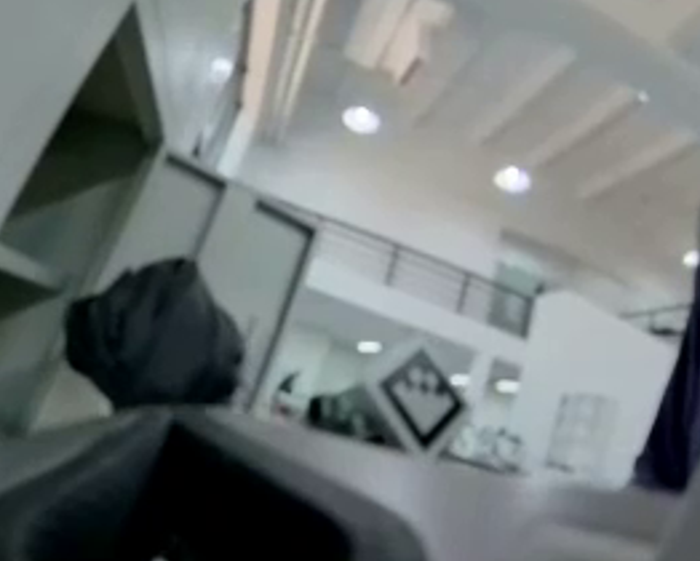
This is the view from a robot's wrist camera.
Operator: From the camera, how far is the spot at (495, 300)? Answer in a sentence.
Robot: The depth is 6.47 m.
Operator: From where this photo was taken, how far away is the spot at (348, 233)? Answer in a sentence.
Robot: It's roughly 6.09 m from the lens.
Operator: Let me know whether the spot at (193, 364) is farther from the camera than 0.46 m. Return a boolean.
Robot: False
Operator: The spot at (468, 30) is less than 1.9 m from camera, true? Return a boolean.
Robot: False
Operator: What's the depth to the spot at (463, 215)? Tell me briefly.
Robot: 6.60 m or so.
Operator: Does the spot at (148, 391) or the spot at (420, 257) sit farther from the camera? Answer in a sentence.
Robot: The spot at (420, 257) sits farther back.
